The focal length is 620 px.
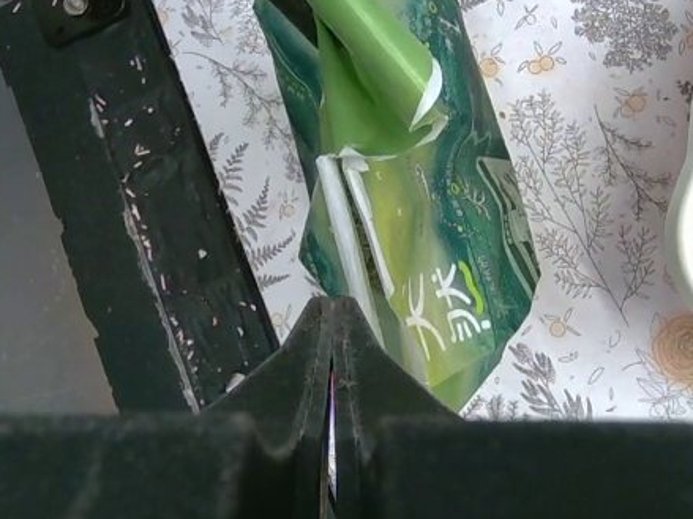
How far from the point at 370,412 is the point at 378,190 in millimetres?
115

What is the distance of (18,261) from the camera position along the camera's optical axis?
451 mm

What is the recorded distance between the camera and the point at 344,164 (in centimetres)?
17.5

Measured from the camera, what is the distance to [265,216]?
0.420 m

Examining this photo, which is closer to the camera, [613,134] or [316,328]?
[316,328]

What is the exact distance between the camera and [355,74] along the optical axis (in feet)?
0.544

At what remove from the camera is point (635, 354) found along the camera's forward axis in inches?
14.85

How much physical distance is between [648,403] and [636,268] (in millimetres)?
80

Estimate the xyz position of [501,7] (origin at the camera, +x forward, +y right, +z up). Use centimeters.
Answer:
(40.2, 10.2, 16.7)

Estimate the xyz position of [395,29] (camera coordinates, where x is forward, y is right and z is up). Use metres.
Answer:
(0.138, 0.011, 0.052)

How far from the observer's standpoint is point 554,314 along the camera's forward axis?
386 millimetres

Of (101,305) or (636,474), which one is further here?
(101,305)

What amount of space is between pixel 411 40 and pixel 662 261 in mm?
302

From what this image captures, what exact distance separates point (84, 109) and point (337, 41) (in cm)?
34.5

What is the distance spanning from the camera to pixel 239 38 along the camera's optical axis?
431 mm

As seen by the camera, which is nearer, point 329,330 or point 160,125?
point 329,330

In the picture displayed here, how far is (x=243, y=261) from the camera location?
425mm

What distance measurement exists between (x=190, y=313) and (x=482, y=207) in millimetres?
233

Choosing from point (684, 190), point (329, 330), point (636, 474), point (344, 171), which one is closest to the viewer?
point (636, 474)

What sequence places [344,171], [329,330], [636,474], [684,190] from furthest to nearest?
1. [684,190]
2. [344,171]
3. [329,330]
4. [636,474]

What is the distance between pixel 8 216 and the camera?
45.4 cm

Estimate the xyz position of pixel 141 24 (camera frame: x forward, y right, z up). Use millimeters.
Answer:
(449, -152, 175)

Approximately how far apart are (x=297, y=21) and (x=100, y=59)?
0.328 metres
